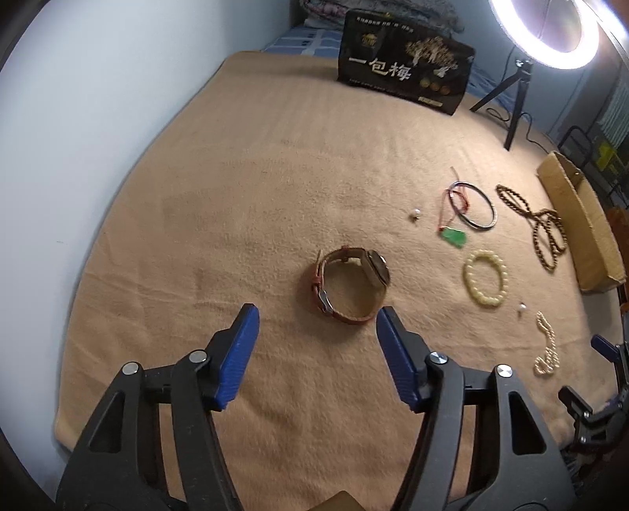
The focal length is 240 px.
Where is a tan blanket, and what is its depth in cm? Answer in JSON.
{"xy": [282, 162], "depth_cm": 24.4}
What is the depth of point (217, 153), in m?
0.247
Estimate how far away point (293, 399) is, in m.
0.144
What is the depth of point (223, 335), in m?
0.085
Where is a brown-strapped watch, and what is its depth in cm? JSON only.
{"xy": [374, 265], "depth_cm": 17.6}
